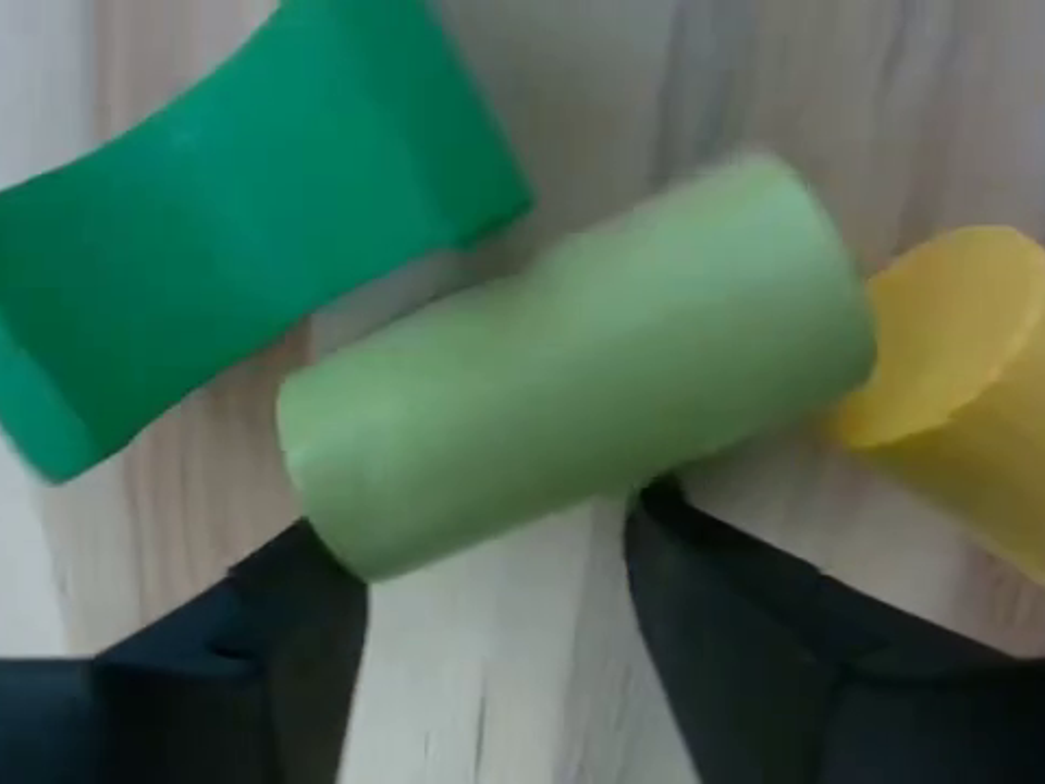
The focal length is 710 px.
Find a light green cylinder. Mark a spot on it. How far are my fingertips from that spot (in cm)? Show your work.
Where the fingertips would meet: pixel (496, 522), depth ≈ 11.0 cm
Light green cylinder: pixel (678, 334), depth ≈ 7.4 cm
Forward = object depth - fingertip depth = 7.4 - 11.0 = -3.6 cm
Right of the fingertips ≈ 1.6 cm
Down from the fingertips ≈ -2.6 cm
Straight-line distance = √(forward² + right² + down²) = √((-3.6)² + 1.6² + (-2.6)²) = 4.7 cm
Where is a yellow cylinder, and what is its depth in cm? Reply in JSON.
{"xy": [982, 414], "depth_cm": 7.2}
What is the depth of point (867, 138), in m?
0.081
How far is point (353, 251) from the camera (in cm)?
7.6
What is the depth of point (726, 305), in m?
0.073
